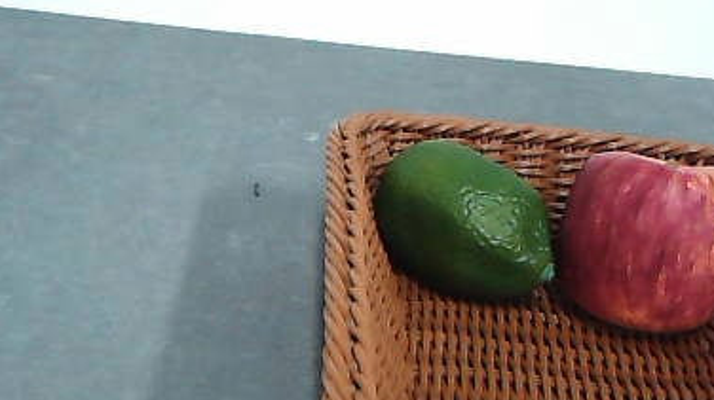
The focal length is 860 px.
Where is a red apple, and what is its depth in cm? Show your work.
Pixel: (654, 234)
Edges: (641, 328), (666, 163)
Span in the image = sqrt((666 - 641)^2 + (328 - 163)^2) = 167 px
Physical span ≈ 6.4 cm
Depth = focal length * physical span / span in the image = 860 * 6.4 / 167 = 33.0 cm
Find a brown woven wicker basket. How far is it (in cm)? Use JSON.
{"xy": [420, 363], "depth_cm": 33.1}
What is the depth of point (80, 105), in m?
0.55
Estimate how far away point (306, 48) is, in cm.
69.6
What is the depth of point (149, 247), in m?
0.41
